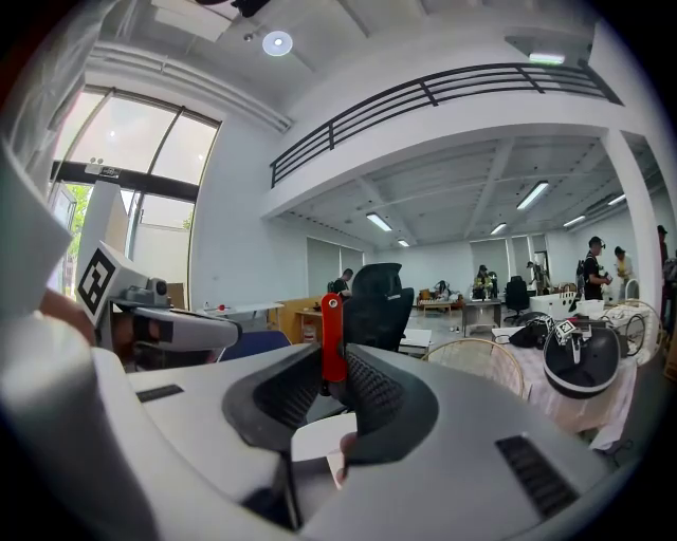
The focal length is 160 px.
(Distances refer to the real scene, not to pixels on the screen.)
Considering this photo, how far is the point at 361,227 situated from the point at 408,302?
3.929 m

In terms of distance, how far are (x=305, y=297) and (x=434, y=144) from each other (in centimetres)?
357.8

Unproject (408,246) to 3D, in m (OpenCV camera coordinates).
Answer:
(2.692, -0.817, 5.677)

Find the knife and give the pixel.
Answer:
[331,336]

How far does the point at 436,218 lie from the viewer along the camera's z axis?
3.661 metres

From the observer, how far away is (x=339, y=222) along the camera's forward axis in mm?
4086

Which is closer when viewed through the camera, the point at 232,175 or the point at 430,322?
the point at 232,175

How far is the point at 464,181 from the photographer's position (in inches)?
81.46

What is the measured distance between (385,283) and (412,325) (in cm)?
420.6

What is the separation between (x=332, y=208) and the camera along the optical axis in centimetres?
329.8

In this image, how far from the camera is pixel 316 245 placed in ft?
13.767

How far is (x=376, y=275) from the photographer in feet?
2.432

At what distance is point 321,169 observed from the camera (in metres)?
1.956

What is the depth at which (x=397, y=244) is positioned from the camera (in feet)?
18.252

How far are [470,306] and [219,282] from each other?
15.911ft

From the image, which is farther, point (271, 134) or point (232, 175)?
point (271, 134)

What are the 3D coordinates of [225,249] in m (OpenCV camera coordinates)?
(-1.840, -0.308, 2.330)

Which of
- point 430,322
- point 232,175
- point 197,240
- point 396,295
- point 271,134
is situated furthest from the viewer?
point 430,322
